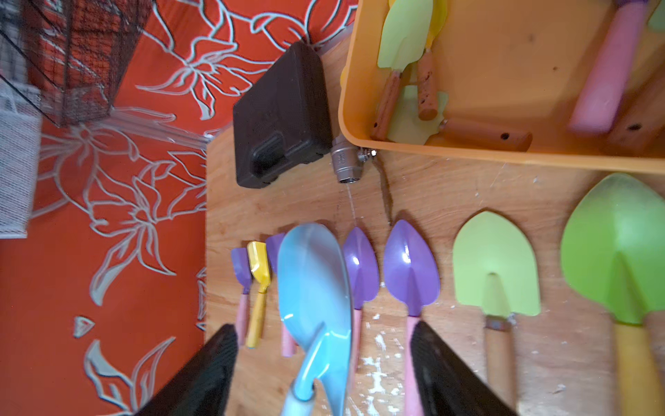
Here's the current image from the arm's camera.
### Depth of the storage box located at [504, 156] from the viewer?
19.4 cm.

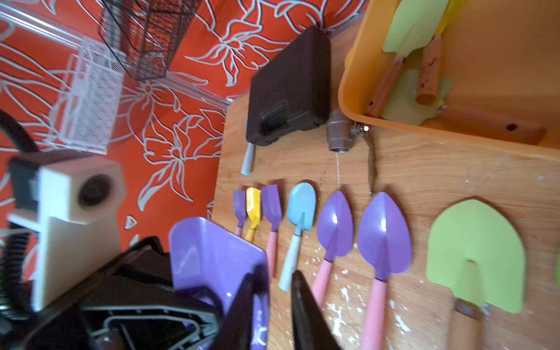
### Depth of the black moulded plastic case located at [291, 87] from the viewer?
40.8 cm.

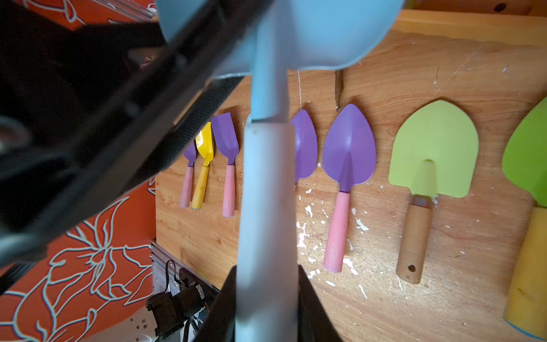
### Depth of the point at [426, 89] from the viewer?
22.0 cm.

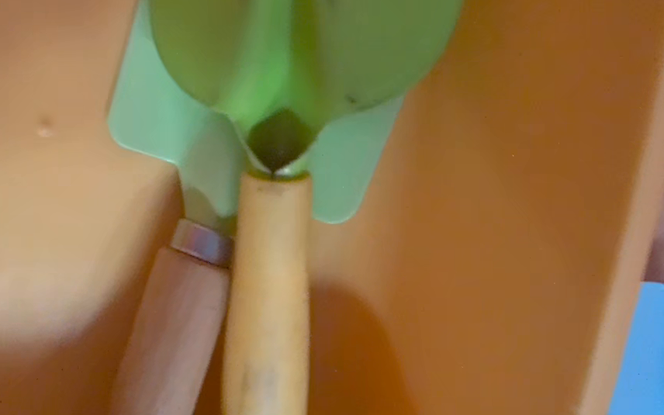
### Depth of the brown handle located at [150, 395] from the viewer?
13.1 cm.

